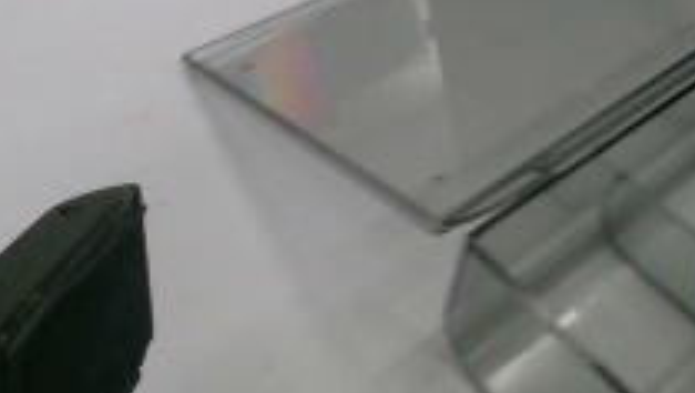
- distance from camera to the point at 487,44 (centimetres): 26.1
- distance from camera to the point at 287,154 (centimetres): 22.2
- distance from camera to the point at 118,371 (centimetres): 8.4
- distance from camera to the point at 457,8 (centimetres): 27.3
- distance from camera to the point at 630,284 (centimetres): 20.0
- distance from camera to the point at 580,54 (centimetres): 26.2
